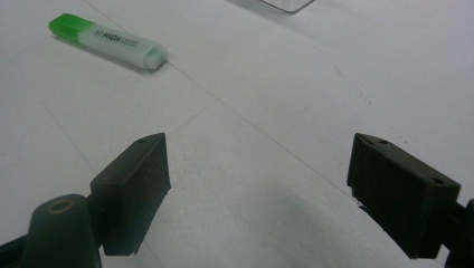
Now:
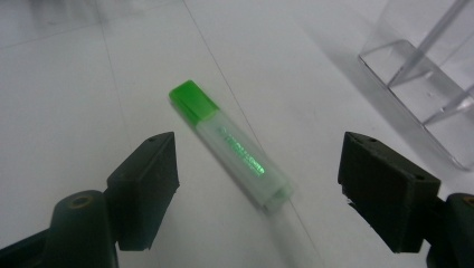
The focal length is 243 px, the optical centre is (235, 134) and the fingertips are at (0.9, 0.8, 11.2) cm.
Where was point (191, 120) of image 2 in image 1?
[71, 35]
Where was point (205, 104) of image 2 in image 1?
[81, 22]
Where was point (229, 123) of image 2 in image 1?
[105, 27]
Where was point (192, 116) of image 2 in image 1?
[72, 32]
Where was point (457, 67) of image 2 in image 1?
out of view
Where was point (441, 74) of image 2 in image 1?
out of view
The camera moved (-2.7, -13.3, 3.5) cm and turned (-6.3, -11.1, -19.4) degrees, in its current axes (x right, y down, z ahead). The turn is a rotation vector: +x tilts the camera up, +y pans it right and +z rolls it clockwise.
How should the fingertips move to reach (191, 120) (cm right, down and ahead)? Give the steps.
In image 1: (71, 35)
Lens distortion: small
With the camera's turn undone = (71, 35) rotated by (6.3, 11.1, 19.4) degrees = (167, -27)
Parallax in y = -27 - 120 = -147 px
Pixels from centre = -27 - 134 = -161 px
Depth = (focal length · move down - pixels from centre · move ahead) / parallax = (243 · (-13.3) - (-161) · 3.5) / (-147) = (-3231.9 - (-563.5)) / (-147) = -2668.4 / (-147) = 18.2 cm
Right of the camera = (x - centre x) · depth / focal length = (191 - 235) · 18.2 / 243 = -3.3 cm
Down from the camera = (y - centre y) · depth / focal length = (120 - 134) · 18.2 / 243 = -1.0 cm
Offset = (right, down, depth) - fingertips = (-3.3, -1.0, 18.2) - (0.9, 0.8, 11.2) = (-4.2, -1.8, 7.0) cm
Between the fingers? no
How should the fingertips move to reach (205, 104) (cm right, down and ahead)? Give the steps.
In image 1: (81, 22)
Lens distortion: small
With the camera's turn undone = (81, 22) rotated by (6.3, 11.1, 19.4) degrees = (180, -38)
Parallax in y = -38 - 104 = -142 px
Pixels from centre = -38 - 134 = -172 px
Depth = (focal length · move down - pixels from centre · move ahead) / parallax = (243 · (-13.3) - (-172) · 3.5) / (-142) = (-3231.9 - (-602)) / (-142) = -2629.9 / (-142) = 18.5 cm
Right of the camera = (x - centre x) · depth / focal length = (205 - 235) · 18.5 / 243 = -2.3 cm
Down from the camera = (y - centre y) · depth / focal length = (104 - 134) · 18.5 / 243 = -2.3 cm
Offset = (right, down, depth) - fingertips = (-2.3, -2.3, 18.5) - (0.9, 0.8, 11.2) = (-3.2, -3.1, 7.3) cm
Between the fingers? no
